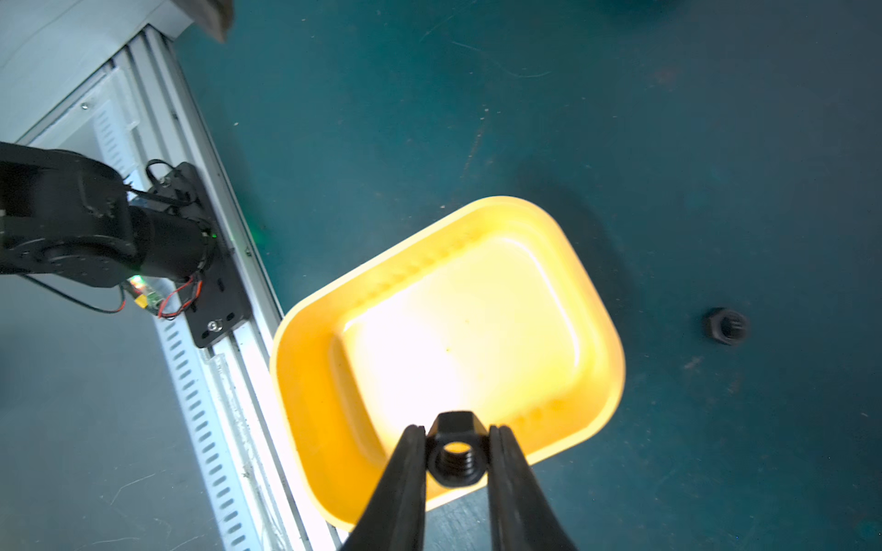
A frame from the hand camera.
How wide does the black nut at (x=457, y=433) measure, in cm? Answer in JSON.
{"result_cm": 1.6}
